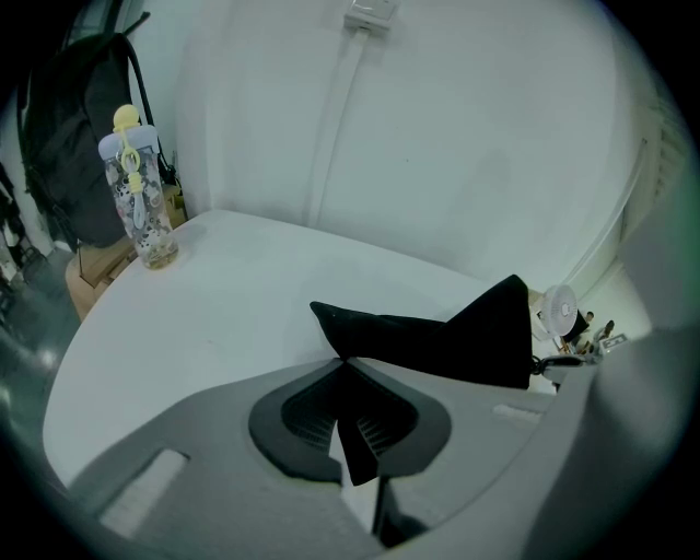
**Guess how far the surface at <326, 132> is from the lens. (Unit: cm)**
28.1 cm.

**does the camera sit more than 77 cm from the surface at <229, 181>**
No.

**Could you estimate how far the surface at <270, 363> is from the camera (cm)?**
16.1 cm.

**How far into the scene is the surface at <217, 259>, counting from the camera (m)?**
0.241 m.

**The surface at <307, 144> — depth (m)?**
0.295 m.

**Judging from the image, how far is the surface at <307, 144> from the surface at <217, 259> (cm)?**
29.7 cm.

